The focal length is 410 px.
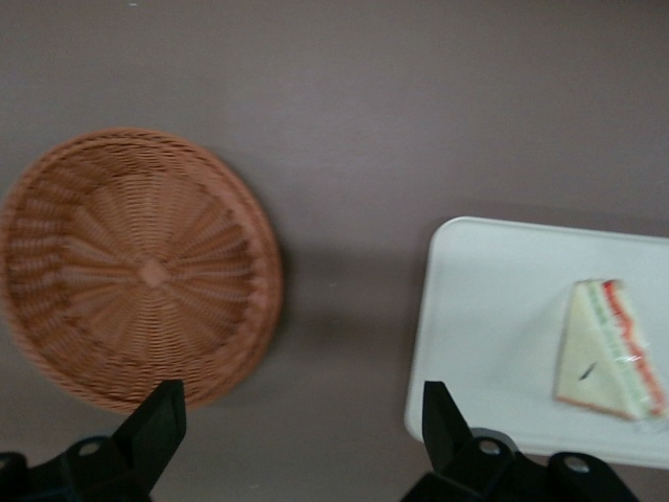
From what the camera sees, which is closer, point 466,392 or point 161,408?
point 161,408

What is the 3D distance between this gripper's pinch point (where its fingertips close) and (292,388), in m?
0.332

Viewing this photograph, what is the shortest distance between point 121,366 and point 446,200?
0.406 meters

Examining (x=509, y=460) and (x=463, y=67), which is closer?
(x=509, y=460)

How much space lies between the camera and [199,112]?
428 millimetres

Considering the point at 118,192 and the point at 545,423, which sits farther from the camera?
the point at 545,423

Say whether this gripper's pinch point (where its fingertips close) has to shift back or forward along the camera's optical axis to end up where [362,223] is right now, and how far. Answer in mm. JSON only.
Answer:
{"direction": "forward", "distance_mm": 280}

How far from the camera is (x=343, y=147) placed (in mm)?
432

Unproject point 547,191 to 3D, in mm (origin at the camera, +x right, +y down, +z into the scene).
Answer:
(226, -69, 434)

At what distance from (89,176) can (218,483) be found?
0.390 m

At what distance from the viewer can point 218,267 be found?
43.9 cm

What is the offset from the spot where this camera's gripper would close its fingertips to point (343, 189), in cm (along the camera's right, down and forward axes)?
(1.9, -12.4, 27.5)

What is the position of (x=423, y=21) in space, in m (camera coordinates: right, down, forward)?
(0.088, -0.239, 0.410)

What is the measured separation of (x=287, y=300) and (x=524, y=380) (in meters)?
0.287

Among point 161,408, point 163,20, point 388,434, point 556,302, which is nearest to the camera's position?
point 161,408

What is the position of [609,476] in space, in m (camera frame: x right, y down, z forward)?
(0.062, 0.050, 0.092)

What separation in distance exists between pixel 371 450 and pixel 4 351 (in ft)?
1.482

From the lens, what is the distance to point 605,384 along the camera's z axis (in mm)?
399

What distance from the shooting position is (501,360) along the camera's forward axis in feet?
1.519

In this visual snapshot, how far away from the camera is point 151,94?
0.427 m

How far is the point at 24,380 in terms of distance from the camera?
483mm

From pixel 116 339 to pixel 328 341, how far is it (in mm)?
241

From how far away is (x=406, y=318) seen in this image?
0.460 metres

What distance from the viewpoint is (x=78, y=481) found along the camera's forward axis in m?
0.091

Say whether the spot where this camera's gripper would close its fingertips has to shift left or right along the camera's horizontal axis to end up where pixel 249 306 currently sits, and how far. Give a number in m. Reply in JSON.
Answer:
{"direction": "left", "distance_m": 0.083}

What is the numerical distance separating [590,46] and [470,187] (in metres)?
0.182

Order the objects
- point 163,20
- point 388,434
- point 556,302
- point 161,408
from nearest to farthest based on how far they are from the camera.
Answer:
1. point 161,408
2. point 163,20
3. point 556,302
4. point 388,434
